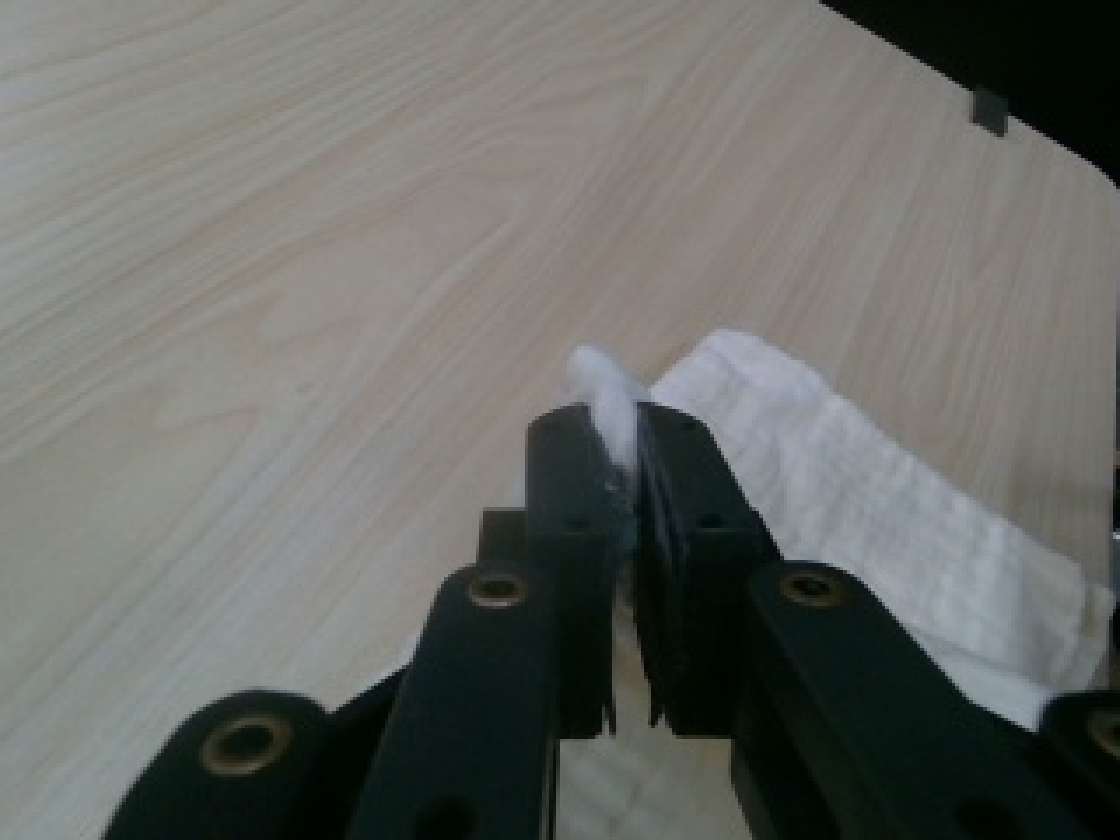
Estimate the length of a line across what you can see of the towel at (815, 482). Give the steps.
True span: about 15.5 cm
Edge pixels: (660, 379), (1094, 669)
Span in the image = sqrt((1094 - 660)^2 + (669 - 379)^2) = 522 px
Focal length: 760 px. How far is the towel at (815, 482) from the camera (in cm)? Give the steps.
Distance from the camera = focal length * true span / span in the image = 760 * 15.5 / 522 = 22.6 cm
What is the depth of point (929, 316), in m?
0.299
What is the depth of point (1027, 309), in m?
0.323
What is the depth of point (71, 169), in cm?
21.3
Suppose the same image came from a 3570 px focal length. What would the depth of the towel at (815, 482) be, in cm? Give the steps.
Distance from the camera = focal length * true span / span in the image = 3570 * 15.5 / 522 = 106.0 cm
